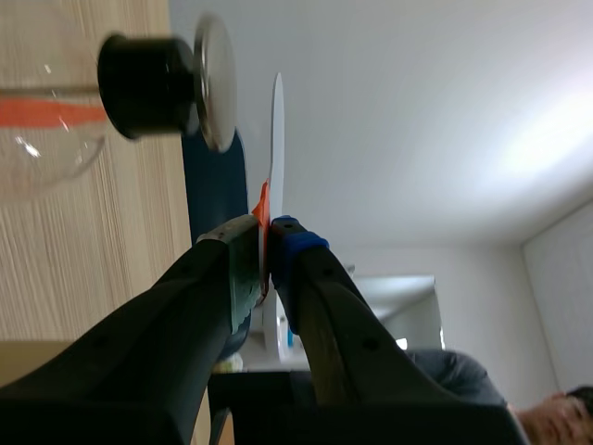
camera range gap pixel (x=473, y=100) over pixel (x=246, y=231) (m) ... 1.18
pixel (x=340, y=200) distance to camera (m) ... 2.00
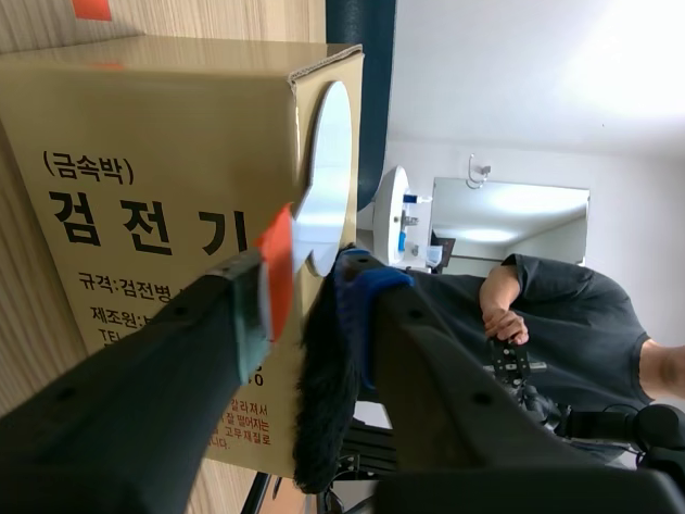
camera range gap pixel (x=552, y=248) over pixel (x=430, y=64) (m) ... 0.92
pixel (x=476, y=409) distance to camera (m) ... 0.06
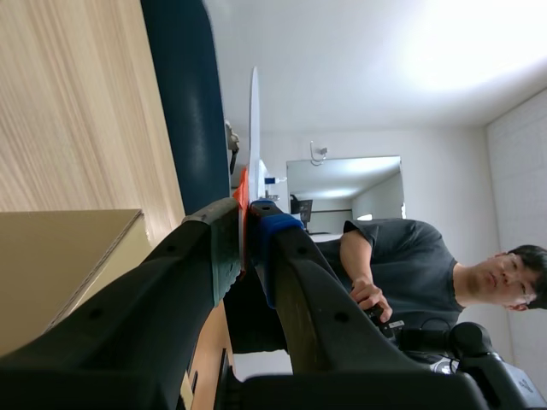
pixel (x=230, y=130) distance to camera (m) ... 2.21
